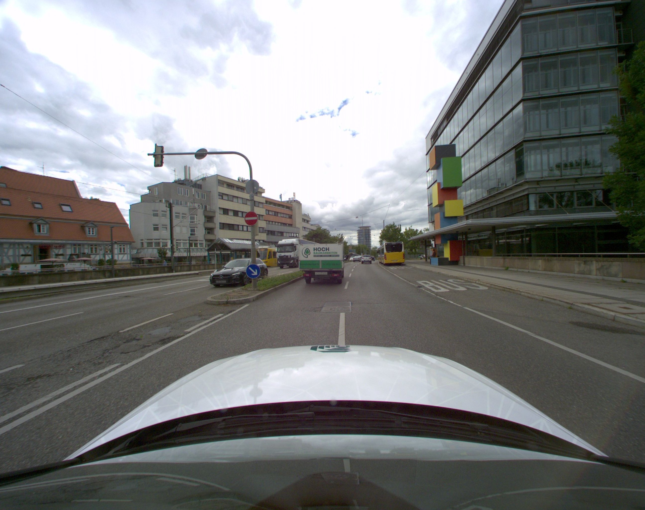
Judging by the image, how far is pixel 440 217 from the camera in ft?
81.1

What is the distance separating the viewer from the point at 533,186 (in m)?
19.5

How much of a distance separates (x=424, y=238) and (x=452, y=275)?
64.6ft

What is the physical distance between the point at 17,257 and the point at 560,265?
50679mm

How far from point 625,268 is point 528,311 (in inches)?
270

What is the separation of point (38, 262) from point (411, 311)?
42.4 metres

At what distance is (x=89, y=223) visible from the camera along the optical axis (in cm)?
3425

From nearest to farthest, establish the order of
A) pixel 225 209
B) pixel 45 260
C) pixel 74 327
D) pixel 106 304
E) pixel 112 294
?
pixel 74 327, pixel 106 304, pixel 112 294, pixel 45 260, pixel 225 209

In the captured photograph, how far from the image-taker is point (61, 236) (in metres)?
31.6

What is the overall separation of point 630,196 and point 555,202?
34.5 ft

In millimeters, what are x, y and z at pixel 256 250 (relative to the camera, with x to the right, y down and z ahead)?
(-13417, -563, 45796)

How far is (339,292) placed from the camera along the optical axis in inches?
385

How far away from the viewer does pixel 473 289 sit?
984 centimetres

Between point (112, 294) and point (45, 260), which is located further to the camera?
point (45, 260)

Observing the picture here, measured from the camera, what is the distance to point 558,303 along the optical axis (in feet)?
21.6

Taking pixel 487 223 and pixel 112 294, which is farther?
pixel 487 223

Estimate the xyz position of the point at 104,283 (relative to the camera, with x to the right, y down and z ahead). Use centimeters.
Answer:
(-1581, 207, 1716)

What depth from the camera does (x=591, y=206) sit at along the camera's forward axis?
19.0 metres

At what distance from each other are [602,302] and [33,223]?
4954 centimetres

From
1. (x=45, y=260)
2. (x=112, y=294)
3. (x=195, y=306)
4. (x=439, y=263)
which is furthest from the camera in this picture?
(x=45, y=260)

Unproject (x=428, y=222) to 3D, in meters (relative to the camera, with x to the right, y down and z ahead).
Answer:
(19.13, -5.84, 45.34)

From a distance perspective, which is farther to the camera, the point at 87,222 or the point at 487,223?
the point at 87,222

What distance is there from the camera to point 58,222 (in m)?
32.4
